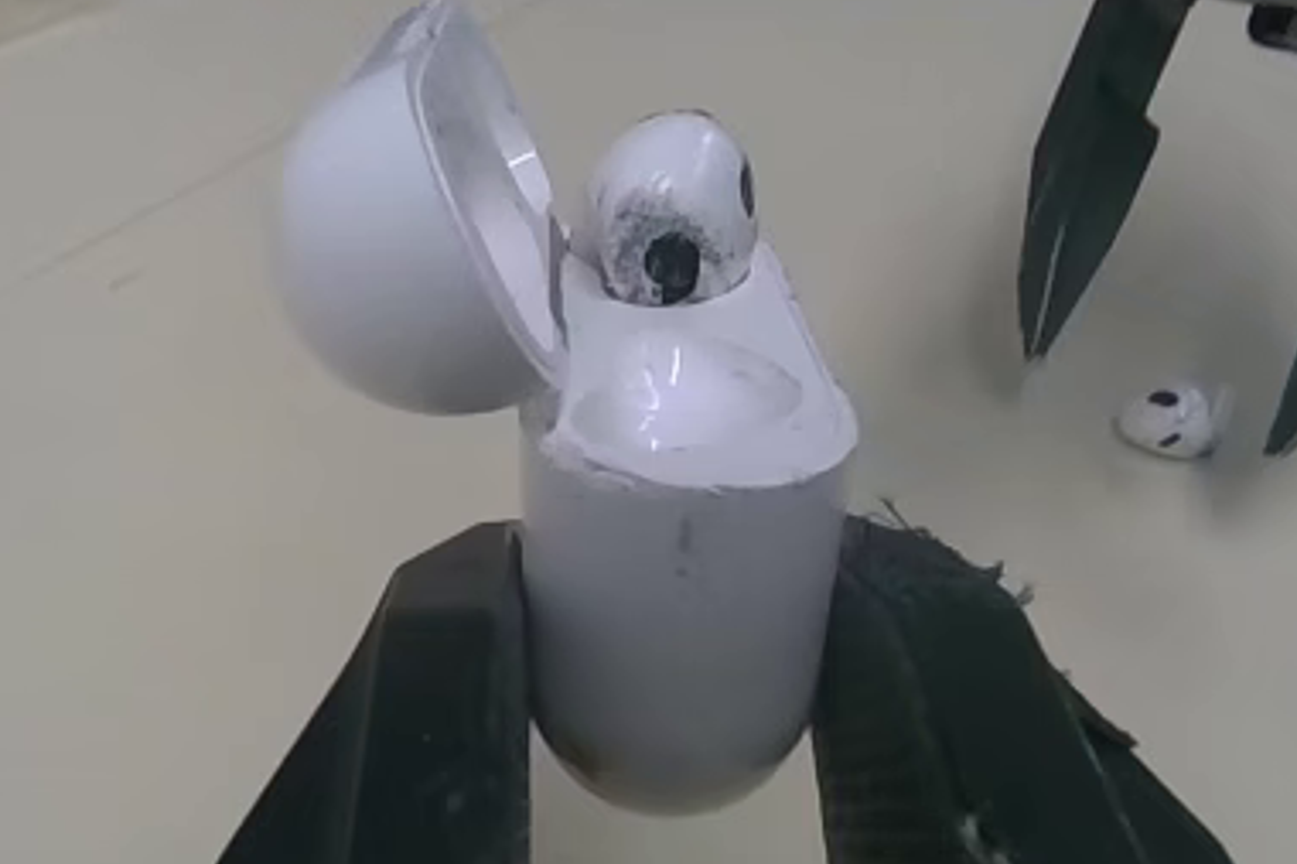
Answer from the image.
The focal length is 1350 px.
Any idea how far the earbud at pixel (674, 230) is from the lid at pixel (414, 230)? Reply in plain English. I get 0.017 metres.
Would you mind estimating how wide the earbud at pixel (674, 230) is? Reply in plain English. Around 0.010 metres, I'd say.
